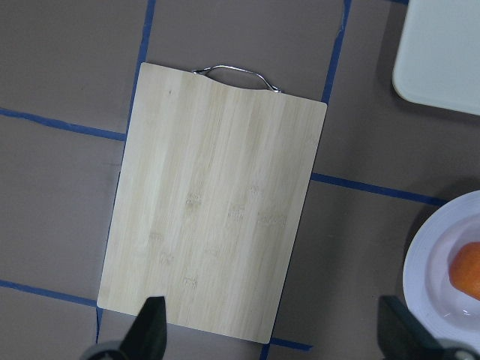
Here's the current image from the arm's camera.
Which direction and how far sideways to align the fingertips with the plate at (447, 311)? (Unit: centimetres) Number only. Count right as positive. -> 25.7
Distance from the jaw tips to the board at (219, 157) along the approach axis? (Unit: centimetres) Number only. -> 29.7
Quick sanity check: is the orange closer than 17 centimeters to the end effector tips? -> no
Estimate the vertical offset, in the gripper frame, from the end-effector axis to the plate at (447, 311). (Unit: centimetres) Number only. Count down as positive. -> 14.8
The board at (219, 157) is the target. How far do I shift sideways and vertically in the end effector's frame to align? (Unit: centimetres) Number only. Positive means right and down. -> [-4.4, -5.5]
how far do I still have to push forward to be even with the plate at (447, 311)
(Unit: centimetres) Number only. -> 28.5
